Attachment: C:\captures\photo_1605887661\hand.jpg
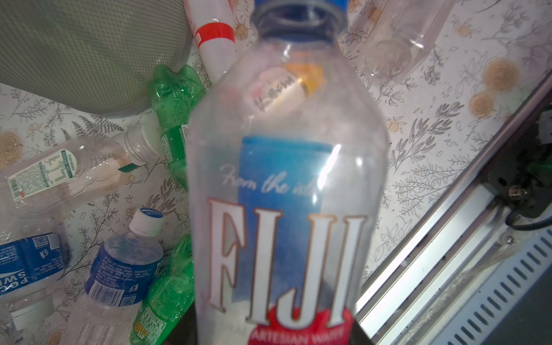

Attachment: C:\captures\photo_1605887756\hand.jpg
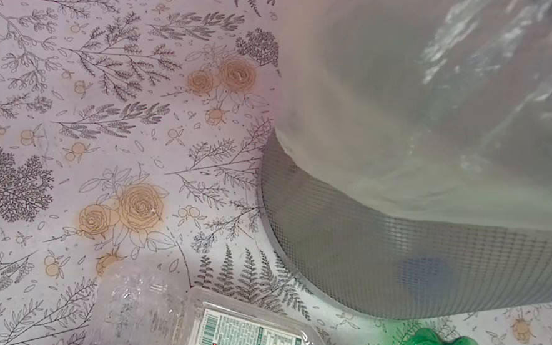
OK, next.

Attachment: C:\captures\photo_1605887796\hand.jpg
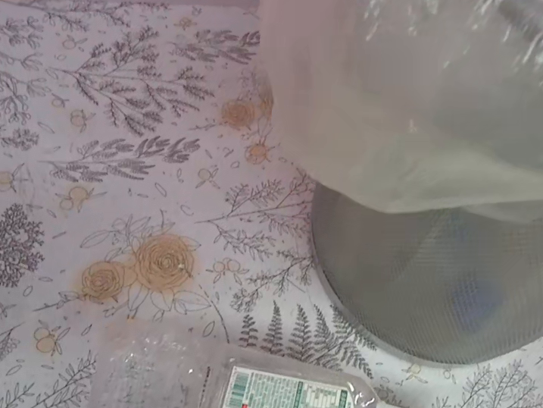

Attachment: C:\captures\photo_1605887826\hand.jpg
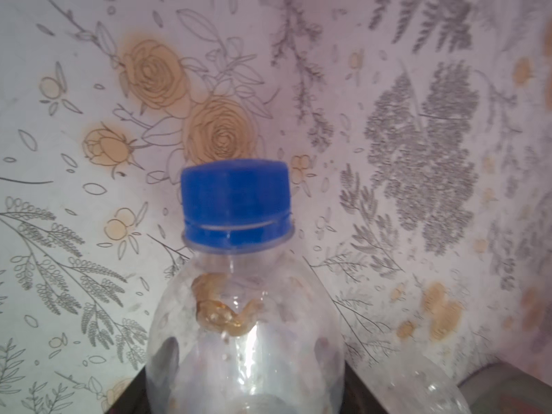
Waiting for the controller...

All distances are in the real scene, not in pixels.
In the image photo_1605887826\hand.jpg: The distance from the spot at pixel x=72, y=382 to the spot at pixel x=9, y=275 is 6.9 cm.
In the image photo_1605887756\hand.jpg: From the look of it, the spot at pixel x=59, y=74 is 38.1 cm from the camera.
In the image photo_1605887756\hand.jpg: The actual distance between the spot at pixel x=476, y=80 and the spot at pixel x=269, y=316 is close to 21.2 cm.
